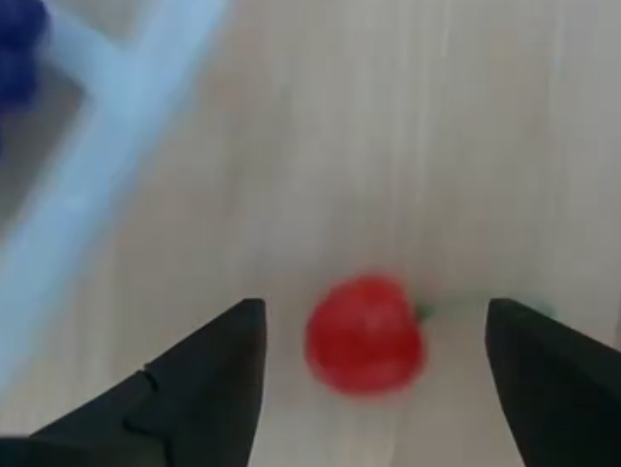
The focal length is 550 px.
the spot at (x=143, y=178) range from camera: 12.9 cm
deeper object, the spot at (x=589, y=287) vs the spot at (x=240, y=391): The spot at (x=589, y=287)
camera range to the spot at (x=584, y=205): 12.2 cm
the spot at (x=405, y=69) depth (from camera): 12.4 cm
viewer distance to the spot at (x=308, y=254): 12.7 cm
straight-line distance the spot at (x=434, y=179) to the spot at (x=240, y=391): 6.6 cm
